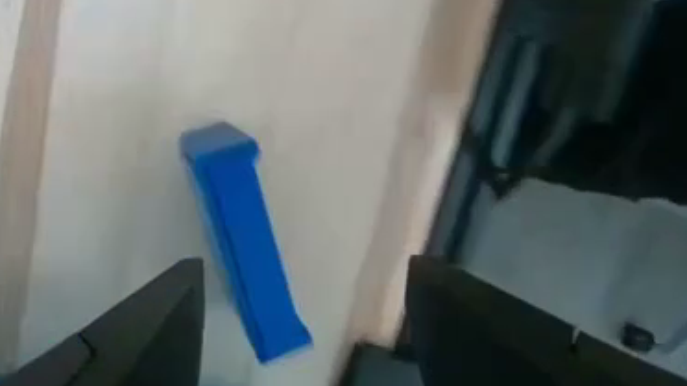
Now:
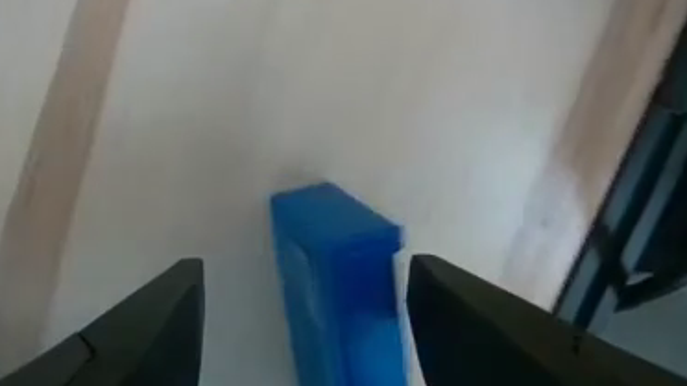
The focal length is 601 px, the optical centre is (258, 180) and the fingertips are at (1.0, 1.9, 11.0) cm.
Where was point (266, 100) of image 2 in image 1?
[175, 64]
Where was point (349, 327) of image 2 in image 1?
[237, 216]
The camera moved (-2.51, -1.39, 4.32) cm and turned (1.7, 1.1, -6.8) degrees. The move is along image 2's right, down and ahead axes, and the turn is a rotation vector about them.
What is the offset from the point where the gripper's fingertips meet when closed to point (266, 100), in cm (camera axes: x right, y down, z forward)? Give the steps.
Same point in image 1: (175, 64)
Lens distortion: small
With the camera's turn undone = (175, 64) rotated by (-1.7, -1.1, 6.8) degrees = (177, 72)
Shift in x = 177 - 266 = -89 px
Pixels from centre = 177 - 258 = -81 px
Depth = (focal length · move right - pixels from centre · move ahead) / shift = (601 · (-2.51) - (-81) · 4.32) / (-89) = (-1508.51 - (-349.92)) / (-89) = -1158.59 / (-89) = 13.0 cm
Right of the camera = (x - centre x) · depth / focal length = (266 - 258) · 13.0 / 601 = 0.2 cm
Down from the camera = (y - centre y) · depth / focal length = (100 - 180) · 13.0 / 601 = -1.7 cm
From the fingertips = (right, down, depth) - fingertips = (0.2, -1.7, 13.0) - (1.0, 1.9, 11.0) = (-0.8, -3.6, 2.0) cm
Between the fingers? no
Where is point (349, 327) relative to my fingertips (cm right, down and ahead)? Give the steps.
Same point in image 1: (237, 216)
Lens distortion: small
With the camera's turn undone = (237, 216) rotated by (-1.7, -1.1, 6.8) degrees = (220, 230)
Shift in x = 220 - 349 = -129 px
Pixels from centre = 220 - 258 = -38 px
Depth = (focal length · move right - pixels from centre · move ahead) / shift = (601 · (-2.51) - (-38) · 4.32) / (-129) = (-1508.51 - (-164.16)) / (-129) = -1344.35 / (-129) = 10.4 cm
Right of the camera = (x - centre x) · depth / focal length = (349 - 258) · 10.4 / 601 = 1.6 cm
Down from the camera = (y - centre y) · depth / focal length = (327 - 180) · 10.4 / 601 = 2.5 cm
From the fingertips = (right, down, depth) - fingertips = (1.6, 2.5, 10.4) - (1.0, 1.9, 11.0) = (0.6, 0.6, -0.6) cm
Between the fingers? yes
